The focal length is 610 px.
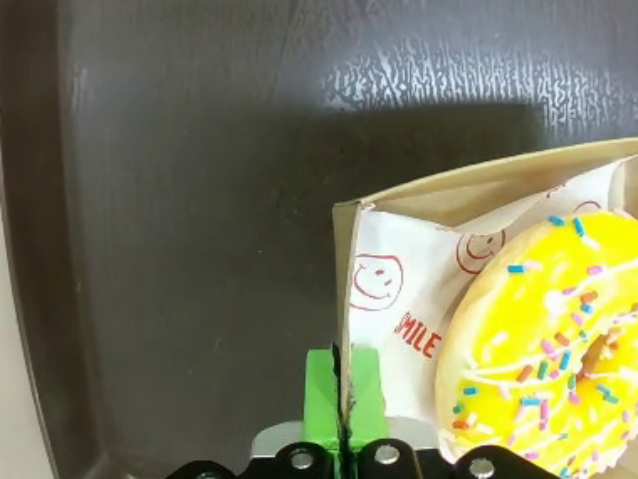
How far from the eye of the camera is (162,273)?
0.833 feet

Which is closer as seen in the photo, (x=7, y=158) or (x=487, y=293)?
(x=487, y=293)

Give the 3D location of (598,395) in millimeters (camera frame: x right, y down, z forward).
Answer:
(83, 48, 165)

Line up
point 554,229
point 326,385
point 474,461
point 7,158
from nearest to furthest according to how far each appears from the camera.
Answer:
point 474,461, point 326,385, point 554,229, point 7,158

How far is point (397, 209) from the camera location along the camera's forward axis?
0.148 meters

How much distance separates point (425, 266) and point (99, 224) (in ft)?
0.505

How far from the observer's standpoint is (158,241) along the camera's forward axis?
0.821 ft

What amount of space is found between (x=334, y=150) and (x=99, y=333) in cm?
13.4

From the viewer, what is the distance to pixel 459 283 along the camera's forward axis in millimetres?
156

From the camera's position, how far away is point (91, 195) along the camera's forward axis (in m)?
0.245

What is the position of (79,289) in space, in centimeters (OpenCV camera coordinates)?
(-10.6, 2.3, 25.6)

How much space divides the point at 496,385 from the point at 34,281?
191 millimetres

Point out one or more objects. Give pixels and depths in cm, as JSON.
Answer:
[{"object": "brown cardboard box", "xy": [536, 180], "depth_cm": 15.6}, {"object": "yellow donut", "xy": [570, 343], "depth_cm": 15.5}]

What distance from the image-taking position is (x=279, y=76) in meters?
0.231

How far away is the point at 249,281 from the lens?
25.5cm

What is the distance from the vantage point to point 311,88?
0.232m

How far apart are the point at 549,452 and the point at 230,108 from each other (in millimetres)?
170

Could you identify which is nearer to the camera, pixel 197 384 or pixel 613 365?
pixel 613 365
